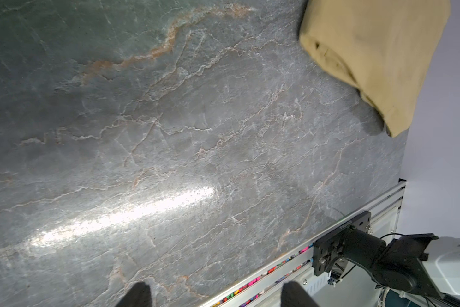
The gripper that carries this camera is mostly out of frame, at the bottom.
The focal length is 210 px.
1. Looking down the gripper's axis, how far ahead of the tips is the tan folded pants at pixel (373,51) (meters)? Reply in plain English.
About 0.286 meters, forward only.
2. How far vertically does the tan folded pants at pixel (373,51) sit from the gripper's forward line, in the gripper's own frame (meters)? Reply in plain English.
0.095 meters up in the wrist view.
3. What left-right shift would put the TCP in line with the tan folded pants at pixel (373,51) (meters)? Reply in plain English.
Approximately 0.235 meters right.
